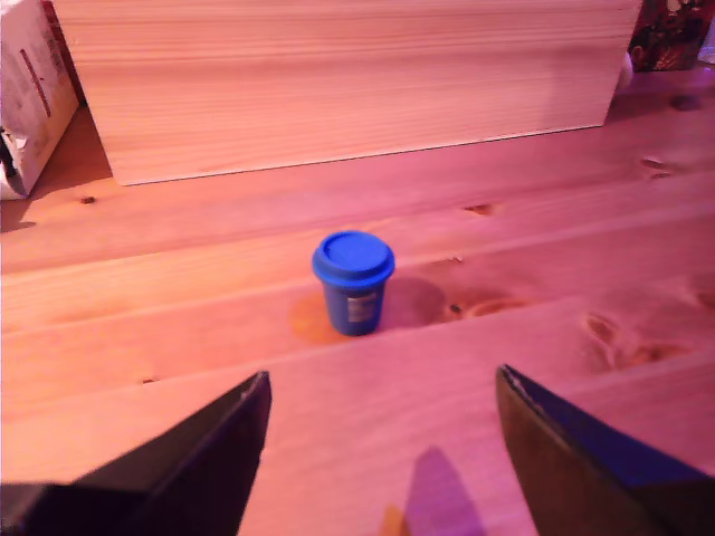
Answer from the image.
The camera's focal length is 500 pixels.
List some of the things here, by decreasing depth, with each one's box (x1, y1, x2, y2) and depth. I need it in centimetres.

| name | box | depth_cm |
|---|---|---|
| white cardboard box | [0, 0, 78, 200] | 35.4 |
| wooden box | [56, 0, 640, 184] | 30.7 |
| blue cup | [313, 231, 394, 336] | 21.1 |

